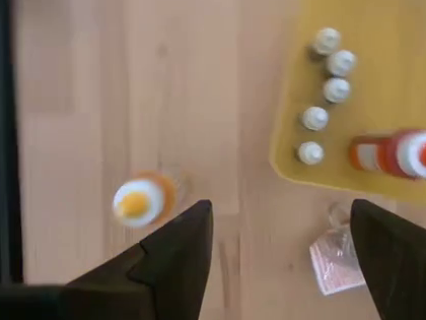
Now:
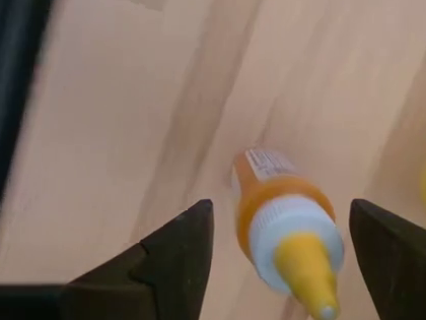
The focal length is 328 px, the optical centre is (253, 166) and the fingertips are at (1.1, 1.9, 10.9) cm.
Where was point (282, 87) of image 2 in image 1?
[159, 128]
